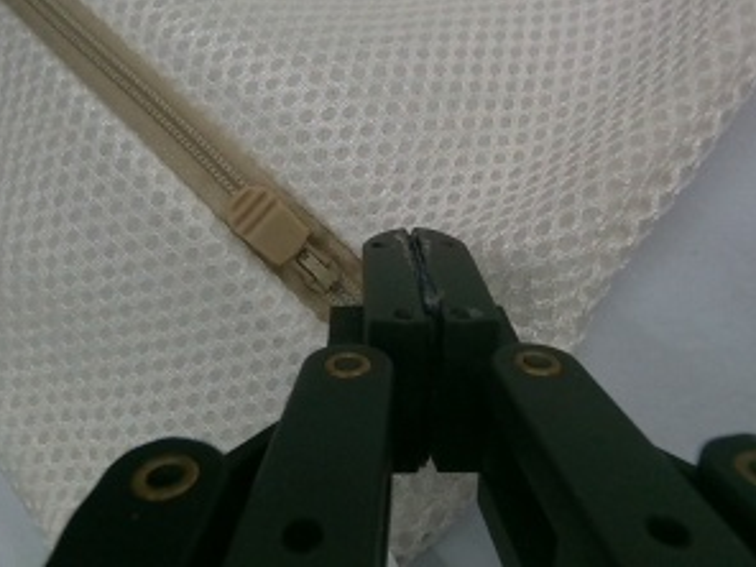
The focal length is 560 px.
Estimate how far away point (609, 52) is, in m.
0.107
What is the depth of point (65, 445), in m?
0.103
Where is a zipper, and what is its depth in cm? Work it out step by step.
Location: (292, 241)
Edge pixels: (146, 141), (185, 101)
Size in the image = √((185 − 146)² + (141 − 101)²) = 56 px
Physical size ≈ 1.1 cm
Depth = focal length × physical size ÷ size in the image = 560 × 1.1 ÷ 56 = 11.0 cm
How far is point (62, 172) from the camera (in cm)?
11.2
